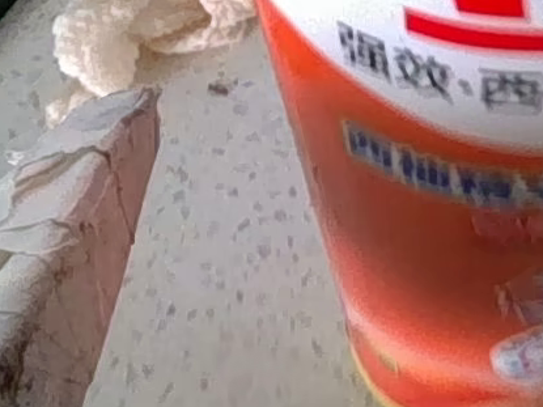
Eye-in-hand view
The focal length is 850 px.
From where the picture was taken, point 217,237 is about 23 cm away.
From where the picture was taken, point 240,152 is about 24 cm away.
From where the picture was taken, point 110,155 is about 12 cm away.
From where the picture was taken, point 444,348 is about 14 cm away.
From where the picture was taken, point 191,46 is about 26 cm away.
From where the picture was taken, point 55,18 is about 28 cm away.
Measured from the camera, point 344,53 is 9 cm away.
